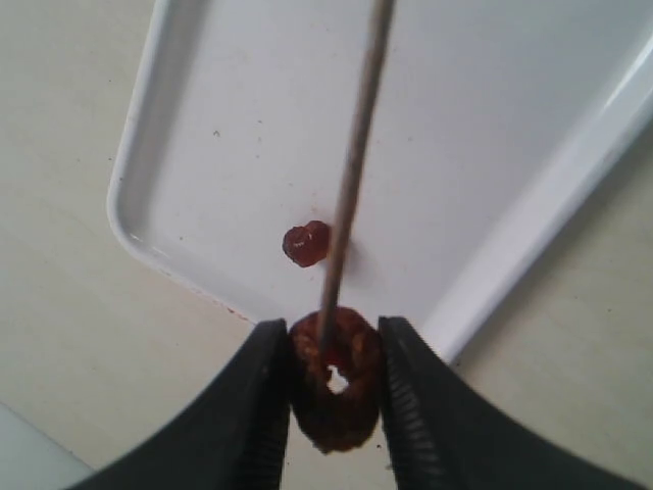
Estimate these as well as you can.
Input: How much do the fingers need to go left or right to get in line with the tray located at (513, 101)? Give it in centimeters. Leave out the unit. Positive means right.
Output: +7.2
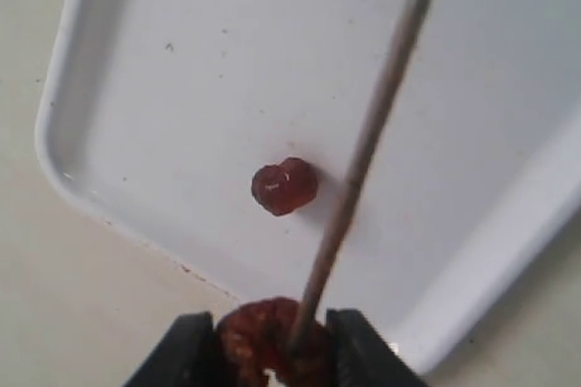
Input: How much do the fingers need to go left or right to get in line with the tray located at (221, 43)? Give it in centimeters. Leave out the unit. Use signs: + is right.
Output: -1.6
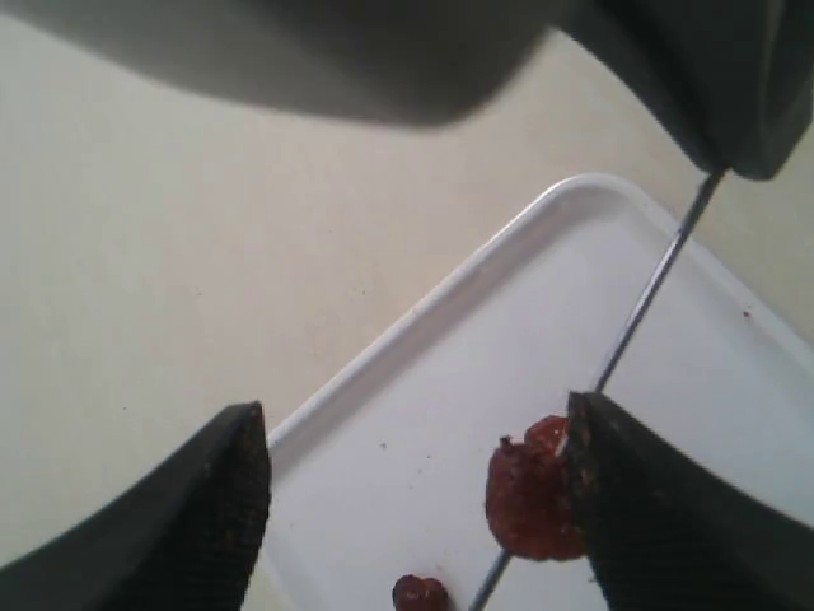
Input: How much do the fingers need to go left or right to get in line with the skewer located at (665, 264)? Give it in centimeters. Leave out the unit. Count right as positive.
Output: +11.0
